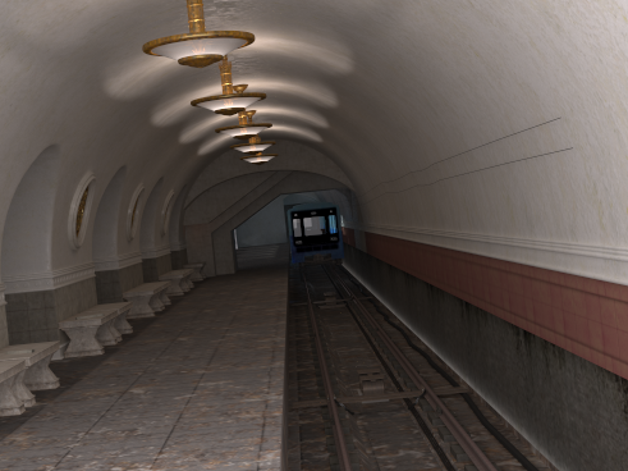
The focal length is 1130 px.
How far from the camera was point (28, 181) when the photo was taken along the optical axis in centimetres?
1507

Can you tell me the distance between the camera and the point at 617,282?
26.1 feet

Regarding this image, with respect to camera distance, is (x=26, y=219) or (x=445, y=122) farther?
(x=26, y=219)

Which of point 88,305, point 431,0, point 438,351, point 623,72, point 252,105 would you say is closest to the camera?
point 623,72

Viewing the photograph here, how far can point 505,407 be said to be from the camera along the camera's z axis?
1370 cm

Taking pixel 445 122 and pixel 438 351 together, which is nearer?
pixel 445 122

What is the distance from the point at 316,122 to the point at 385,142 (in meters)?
5.61

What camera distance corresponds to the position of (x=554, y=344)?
10.7m

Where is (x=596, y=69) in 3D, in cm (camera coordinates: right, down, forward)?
(172, -102, 709)

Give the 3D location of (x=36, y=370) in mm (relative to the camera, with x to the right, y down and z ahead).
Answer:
(-3122, 1520, 12592)

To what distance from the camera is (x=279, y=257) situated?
4641 centimetres

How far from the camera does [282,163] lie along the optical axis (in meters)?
34.1

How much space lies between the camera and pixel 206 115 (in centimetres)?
2299

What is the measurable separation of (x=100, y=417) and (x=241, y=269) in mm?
28719

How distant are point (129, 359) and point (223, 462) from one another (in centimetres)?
714

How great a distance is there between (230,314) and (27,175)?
6378 mm

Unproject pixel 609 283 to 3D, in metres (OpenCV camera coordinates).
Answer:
(2.10, 0.34, 8.28)

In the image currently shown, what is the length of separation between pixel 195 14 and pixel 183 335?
813cm

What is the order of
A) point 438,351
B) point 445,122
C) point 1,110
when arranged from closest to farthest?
point 1,110, point 445,122, point 438,351

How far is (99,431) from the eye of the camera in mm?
9530

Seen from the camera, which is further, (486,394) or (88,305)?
(88,305)

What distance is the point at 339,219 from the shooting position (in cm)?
4698

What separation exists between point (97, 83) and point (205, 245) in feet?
72.7
